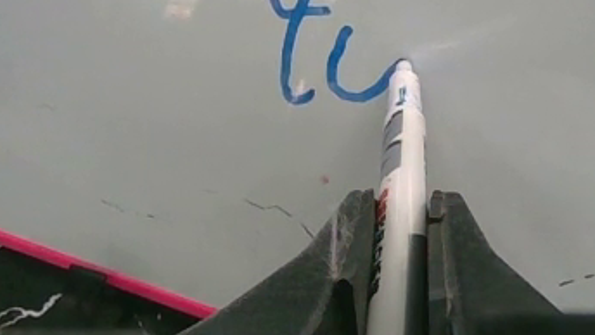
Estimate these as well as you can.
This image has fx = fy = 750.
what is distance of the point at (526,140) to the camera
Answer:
19.6 centimetres.
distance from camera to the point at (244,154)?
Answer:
23.9 centimetres.
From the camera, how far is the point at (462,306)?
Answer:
8.6 centimetres.
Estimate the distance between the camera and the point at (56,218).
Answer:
28.6 centimetres.
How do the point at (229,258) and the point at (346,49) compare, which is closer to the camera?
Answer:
The point at (346,49).
